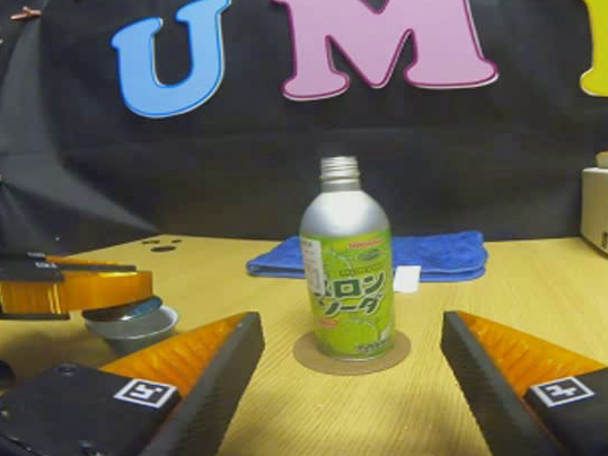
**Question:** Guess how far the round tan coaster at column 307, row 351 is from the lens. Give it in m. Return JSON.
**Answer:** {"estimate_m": 0.281}

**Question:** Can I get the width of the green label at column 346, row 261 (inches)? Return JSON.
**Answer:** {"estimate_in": 2.3}

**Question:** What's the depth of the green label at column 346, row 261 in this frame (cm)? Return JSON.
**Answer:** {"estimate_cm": 22.8}

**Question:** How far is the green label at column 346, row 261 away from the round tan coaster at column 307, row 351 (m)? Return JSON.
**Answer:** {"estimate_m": 0.124}

